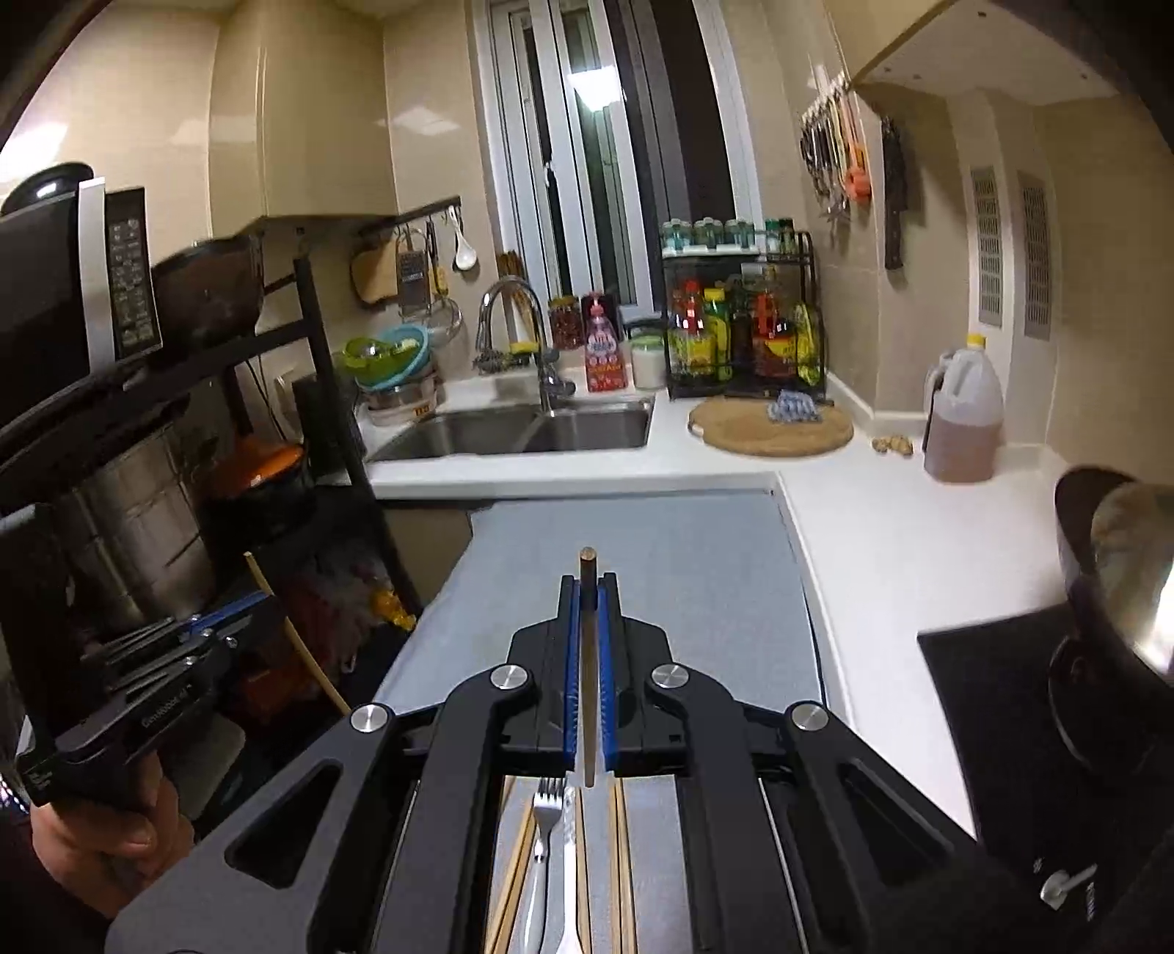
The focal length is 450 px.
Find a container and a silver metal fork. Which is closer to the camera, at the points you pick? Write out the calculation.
Container: pixel (650, 376), depth ≈ 119.1 cm
Silver metal fork: pixel (548, 800), depth ≈ 32.8 cm
Compare the depths: 32.8 < 119.1
Closer to the camera: silver metal fork
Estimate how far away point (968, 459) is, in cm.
54.4
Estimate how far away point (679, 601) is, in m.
0.542
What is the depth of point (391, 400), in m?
1.232
